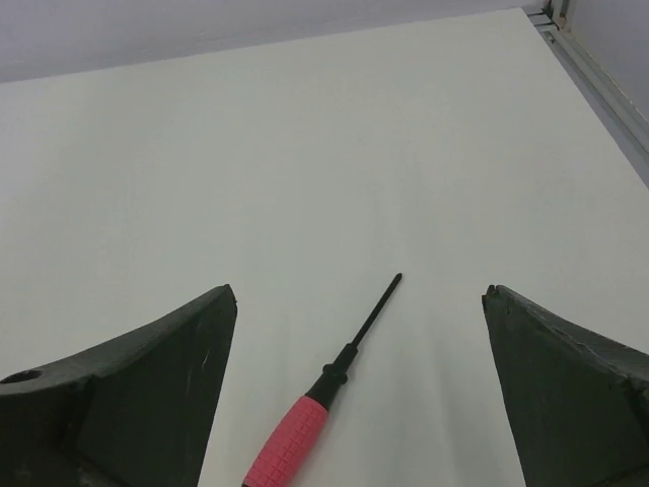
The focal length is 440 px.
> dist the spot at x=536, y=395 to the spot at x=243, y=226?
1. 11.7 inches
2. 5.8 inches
1.
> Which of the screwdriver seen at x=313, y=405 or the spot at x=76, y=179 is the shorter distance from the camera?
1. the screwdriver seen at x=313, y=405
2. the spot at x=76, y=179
1.
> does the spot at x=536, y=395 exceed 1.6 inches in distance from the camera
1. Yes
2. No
1.
